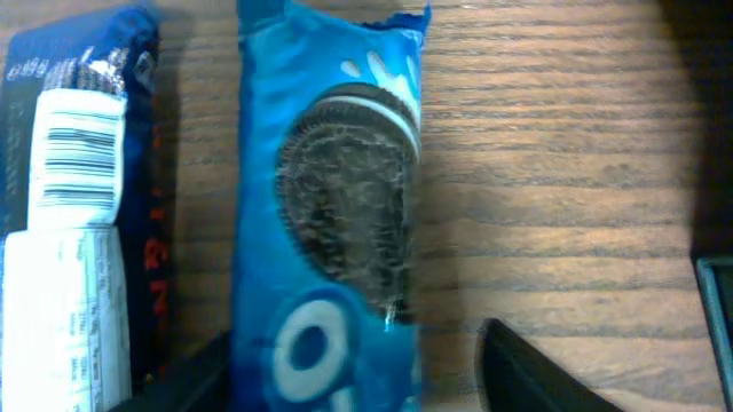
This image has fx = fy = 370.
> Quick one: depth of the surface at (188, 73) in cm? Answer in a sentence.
That's 11.3 centimetres.
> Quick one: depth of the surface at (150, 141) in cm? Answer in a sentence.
That's 9.5 centimetres.
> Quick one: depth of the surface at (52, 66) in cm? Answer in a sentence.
That's 8.4 centimetres.
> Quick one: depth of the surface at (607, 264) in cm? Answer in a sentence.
That's 11.4 centimetres.
